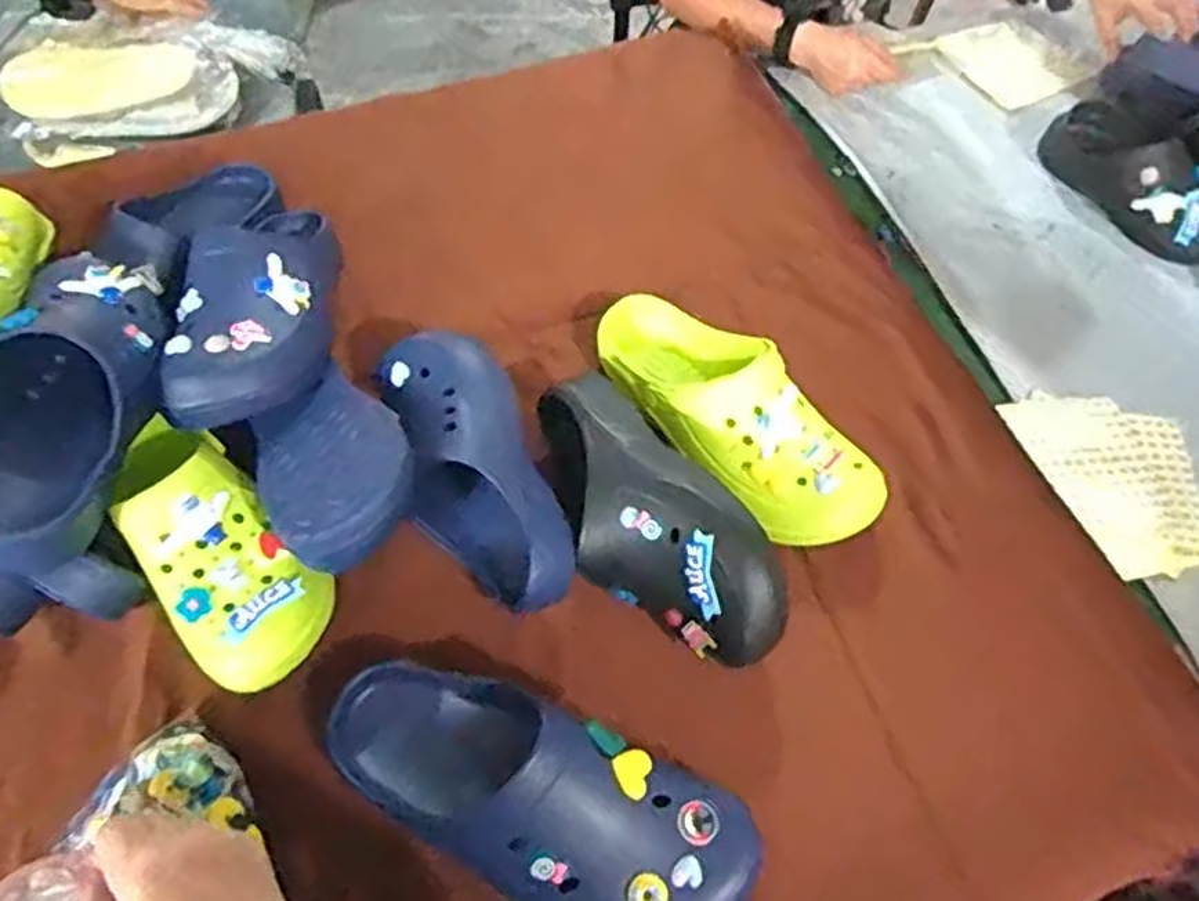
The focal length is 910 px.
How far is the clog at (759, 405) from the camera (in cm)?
77.4
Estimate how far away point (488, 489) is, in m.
0.68
